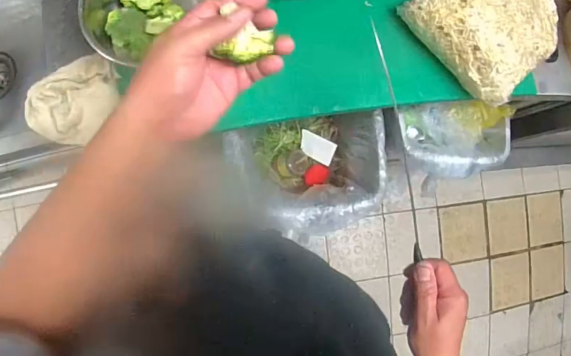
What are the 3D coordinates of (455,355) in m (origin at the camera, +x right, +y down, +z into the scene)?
(0.195, 0.181, 0.428)

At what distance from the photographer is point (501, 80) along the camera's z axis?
1.610 feet

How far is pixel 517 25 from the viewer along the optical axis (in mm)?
480

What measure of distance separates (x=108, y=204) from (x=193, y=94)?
10.7 centimetres

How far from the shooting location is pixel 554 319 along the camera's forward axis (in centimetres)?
147.8

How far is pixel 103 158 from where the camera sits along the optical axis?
0.321 metres

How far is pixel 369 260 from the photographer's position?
1.375 metres

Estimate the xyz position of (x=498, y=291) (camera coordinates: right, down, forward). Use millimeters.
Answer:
(796, 366, 1437)

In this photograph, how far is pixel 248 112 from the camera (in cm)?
53.2

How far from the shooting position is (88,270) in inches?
11.75

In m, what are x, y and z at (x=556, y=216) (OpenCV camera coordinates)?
(1.086, 0.097, 1.496)

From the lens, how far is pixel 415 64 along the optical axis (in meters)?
0.555

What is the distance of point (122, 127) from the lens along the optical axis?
324 millimetres
